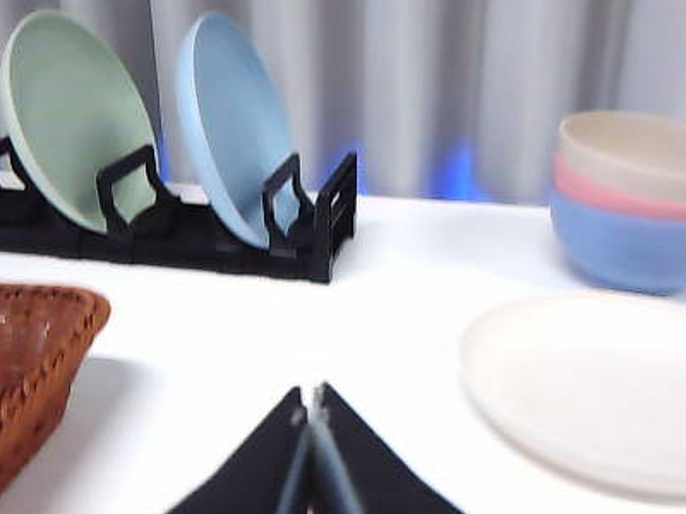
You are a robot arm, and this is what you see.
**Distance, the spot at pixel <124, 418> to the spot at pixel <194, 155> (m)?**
0.198

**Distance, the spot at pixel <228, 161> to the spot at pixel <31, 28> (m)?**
0.190

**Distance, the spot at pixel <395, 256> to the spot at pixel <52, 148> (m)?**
0.302

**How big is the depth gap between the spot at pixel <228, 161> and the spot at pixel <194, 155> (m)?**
0.090

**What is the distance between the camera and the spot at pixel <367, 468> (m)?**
0.099

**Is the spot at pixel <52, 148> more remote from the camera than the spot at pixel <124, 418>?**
yes

